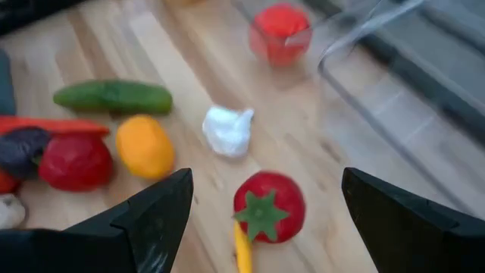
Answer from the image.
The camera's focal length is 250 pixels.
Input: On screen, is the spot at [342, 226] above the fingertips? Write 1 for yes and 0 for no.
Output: 0
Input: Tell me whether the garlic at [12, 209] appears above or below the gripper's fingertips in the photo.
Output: below
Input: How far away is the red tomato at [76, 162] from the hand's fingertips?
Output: about 23.2 centimetres
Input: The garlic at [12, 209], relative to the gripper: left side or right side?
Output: left
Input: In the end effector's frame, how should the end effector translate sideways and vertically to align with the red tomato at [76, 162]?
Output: 18.4 centimetres left, 5.6 centimetres down
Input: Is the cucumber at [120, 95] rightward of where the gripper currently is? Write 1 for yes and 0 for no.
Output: 0
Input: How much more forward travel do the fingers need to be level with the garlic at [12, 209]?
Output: about 12.5 centimetres
